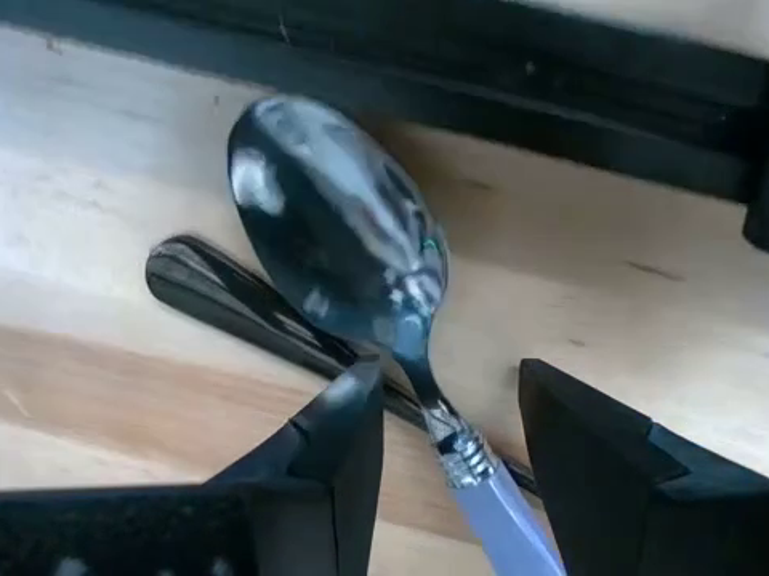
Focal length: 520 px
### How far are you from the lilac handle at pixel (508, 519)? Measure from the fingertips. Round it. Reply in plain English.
Right now, the lilac handle at pixel (508, 519) is 4 cm from the gripper tips.

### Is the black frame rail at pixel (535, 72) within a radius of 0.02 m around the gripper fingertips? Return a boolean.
false

